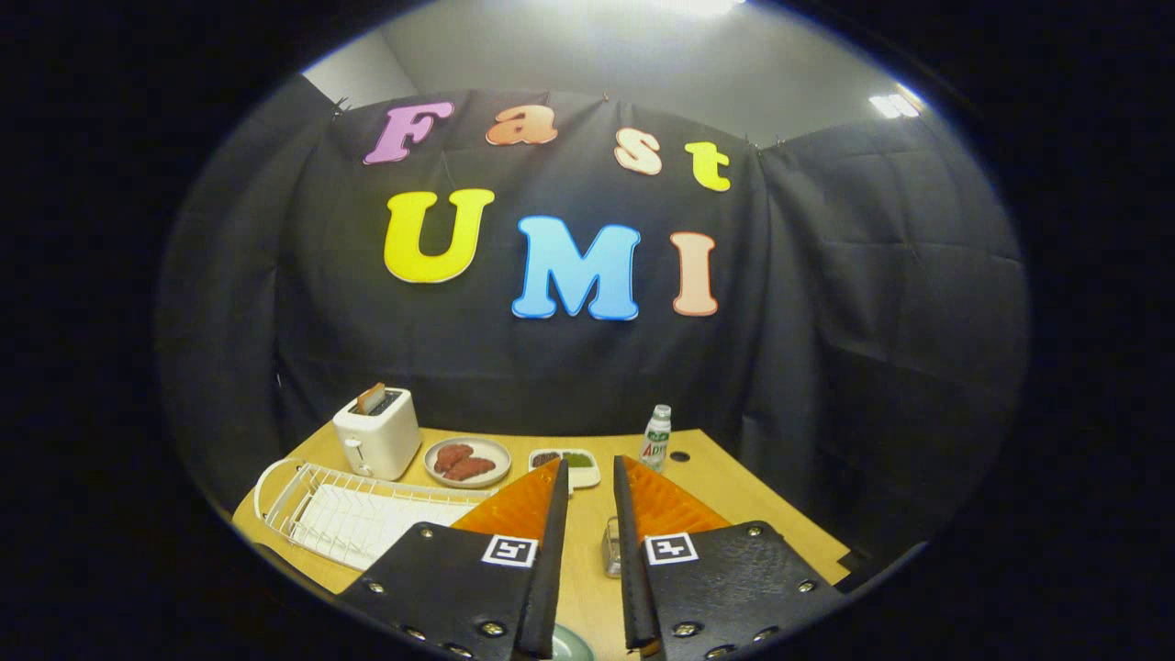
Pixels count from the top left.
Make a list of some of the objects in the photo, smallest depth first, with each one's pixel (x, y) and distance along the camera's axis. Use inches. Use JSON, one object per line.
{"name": "white toaster", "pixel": [382, 443], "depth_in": 16.6}
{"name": "bread slice", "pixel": [371, 398], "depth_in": 19.0}
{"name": "reddish-brown food piece", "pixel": [469, 466], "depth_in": 21.7}
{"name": "reddish-brown food piece", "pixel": [448, 456], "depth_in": 22.3}
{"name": "round white plate", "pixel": [579, 477], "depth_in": 22.5}
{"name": "white bottle", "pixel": [653, 453], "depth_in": 22.9}
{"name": "round white plate", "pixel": [484, 447], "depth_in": 25.4}
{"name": "yellow letter U", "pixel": [403, 257], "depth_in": 25.6}
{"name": "blue letter M", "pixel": [553, 254], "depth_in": 29.7}

